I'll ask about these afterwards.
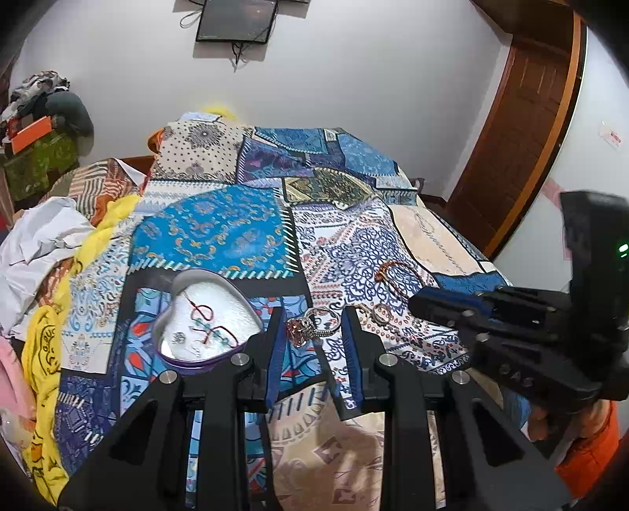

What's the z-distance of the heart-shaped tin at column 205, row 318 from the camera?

196mm

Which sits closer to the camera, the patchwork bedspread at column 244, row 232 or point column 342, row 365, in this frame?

point column 342, row 365

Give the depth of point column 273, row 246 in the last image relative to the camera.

313mm

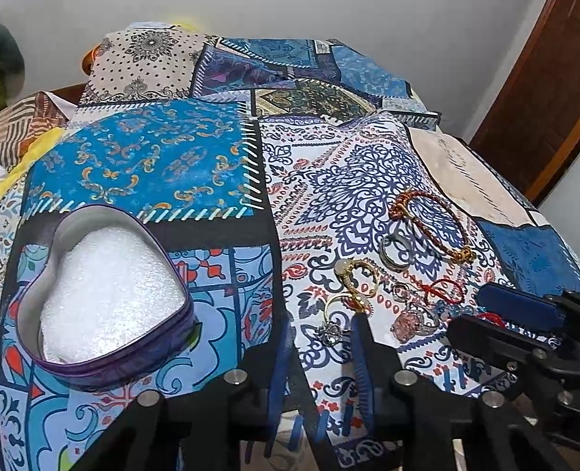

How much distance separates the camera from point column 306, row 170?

243mm

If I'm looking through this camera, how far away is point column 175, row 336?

132mm

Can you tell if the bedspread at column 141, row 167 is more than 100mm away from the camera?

yes

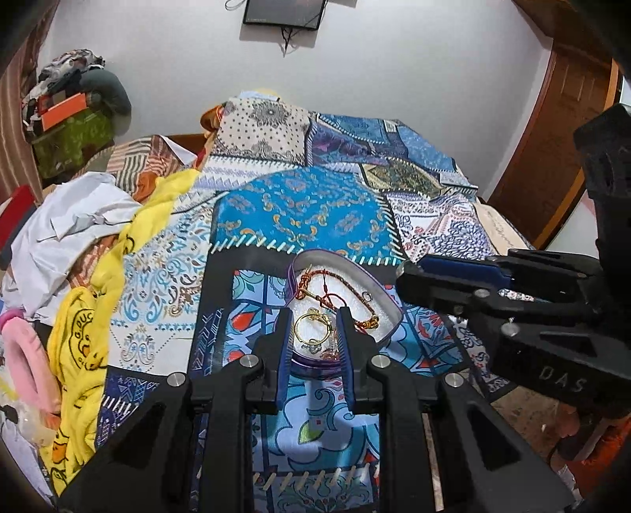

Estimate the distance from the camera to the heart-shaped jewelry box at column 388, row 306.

191mm

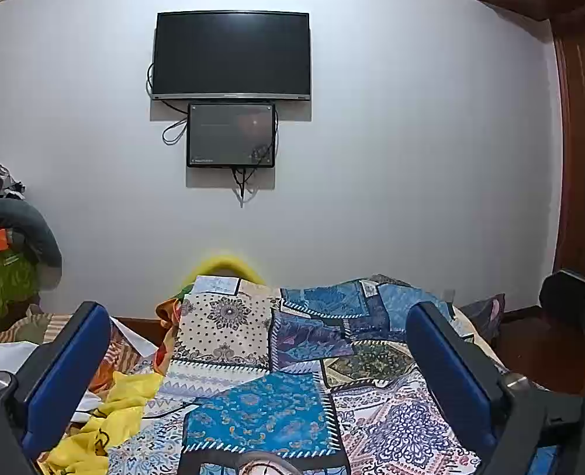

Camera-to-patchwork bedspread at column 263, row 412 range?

520mm

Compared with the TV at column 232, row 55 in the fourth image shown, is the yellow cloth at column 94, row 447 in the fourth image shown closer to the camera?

yes

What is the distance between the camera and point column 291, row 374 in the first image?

183mm

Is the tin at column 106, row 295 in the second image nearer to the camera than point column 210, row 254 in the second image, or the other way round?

the tin at column 106, row 295 in the second image

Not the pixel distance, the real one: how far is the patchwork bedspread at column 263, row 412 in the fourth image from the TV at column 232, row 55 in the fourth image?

1471mm

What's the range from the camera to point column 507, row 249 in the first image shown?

1036mm

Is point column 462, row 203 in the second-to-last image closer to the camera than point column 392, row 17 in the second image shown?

yes

